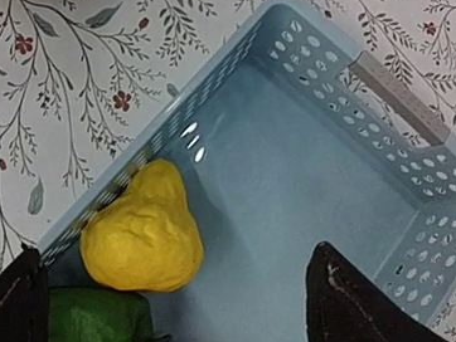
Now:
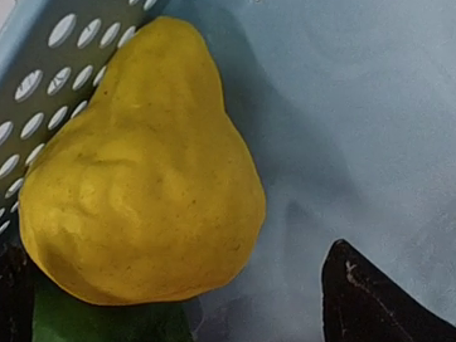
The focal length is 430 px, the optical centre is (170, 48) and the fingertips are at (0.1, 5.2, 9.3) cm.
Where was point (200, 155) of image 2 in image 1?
[181, 219]
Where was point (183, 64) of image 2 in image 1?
[171, 181]
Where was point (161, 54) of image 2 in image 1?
[161, 174]
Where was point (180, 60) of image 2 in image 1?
[170, 178]
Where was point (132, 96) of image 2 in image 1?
[148, 191]
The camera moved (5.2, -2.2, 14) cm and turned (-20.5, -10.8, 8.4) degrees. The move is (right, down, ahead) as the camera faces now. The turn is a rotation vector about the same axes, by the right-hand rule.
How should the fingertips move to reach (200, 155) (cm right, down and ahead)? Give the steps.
Match in image 1: (181, 219)
Lens distortion: too large to triangulate
Depth: about 10.7 cm
Right of the camera = (x - centre x) * depth / focal length = (200 - 170) * 10.7 / 430 = 0.7 cm
Down from the camera = (y - centre y) * depth / focal length = (155 - 48) * 10.7 / 430 = 2.7 cm
Offset = (right, down, depth) - fingertips = (0.7, 2.7, 10.7) - (0.1, 5.2, 9.3) = (0.6, -2.5, 1.4) cm
If I closed now, would that point be between the fingertips? no
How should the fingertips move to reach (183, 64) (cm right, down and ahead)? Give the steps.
Match in image 1: (171, 181)
Lens distortion: small
Without the rotation = (171, 181) rotated by (20.5, 10.8, -8.4) degrees = (260, 17)
Shift in x = 260 - 183 = 77 px
Pixels from centre = 260 - 170 = 90 px
Depth = (focal length * move right - pixels from centre * move ahead) / shift = (430 * 5.2 - 90 * 14) / 77 = (2236 - 1260) / 77 = 976 / 77 = 12.7 cm
Right of the camera = (x - centre x) * depth / focal length = (183 - 170) * 12.7 / 430 = 0.4 cm
Down from the camera = (y - centre y) * depth / focal length = (64 - 48) * 12.7 / 430 = 0.5 cm
Offset = (right, down, depth) - fingertips = (0.4, 0.5, 12.7) - (0.1, 5.2, 9.3) = (0.3, -4.7, 3.4) cm
If I closed now, would that point be between the fingertips? no
